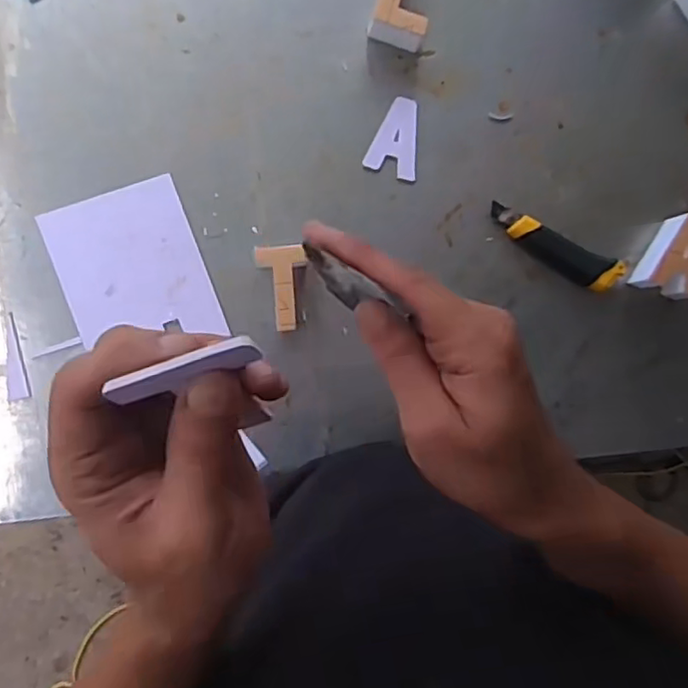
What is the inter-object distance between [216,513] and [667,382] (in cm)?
65.5

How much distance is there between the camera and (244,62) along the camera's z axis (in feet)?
2.183

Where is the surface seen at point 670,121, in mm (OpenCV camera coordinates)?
(369, -252, 714)

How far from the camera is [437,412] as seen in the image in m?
0.264

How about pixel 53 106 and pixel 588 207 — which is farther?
pixel 588 207

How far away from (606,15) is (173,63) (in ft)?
1.571

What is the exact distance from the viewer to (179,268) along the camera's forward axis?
0.660 meters

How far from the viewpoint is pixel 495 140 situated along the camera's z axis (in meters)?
0.695

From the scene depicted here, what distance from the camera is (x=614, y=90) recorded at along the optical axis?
70.3 cm

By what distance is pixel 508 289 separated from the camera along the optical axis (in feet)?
2.302

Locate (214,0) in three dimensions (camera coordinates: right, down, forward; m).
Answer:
(-0.136, -0.360, 0.662)

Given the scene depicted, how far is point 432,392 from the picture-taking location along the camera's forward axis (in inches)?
10.44

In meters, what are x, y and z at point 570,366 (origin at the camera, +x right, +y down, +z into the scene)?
(0.259, 0.026, 0.723)

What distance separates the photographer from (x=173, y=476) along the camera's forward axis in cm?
21.7

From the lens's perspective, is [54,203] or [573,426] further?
[573,426]

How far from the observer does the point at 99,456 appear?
0.723ft

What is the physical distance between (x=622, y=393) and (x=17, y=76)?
73.3 centimetres

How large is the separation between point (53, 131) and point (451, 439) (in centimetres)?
57.5

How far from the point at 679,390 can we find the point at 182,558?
0.674 metres

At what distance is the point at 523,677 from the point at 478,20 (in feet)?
2.096
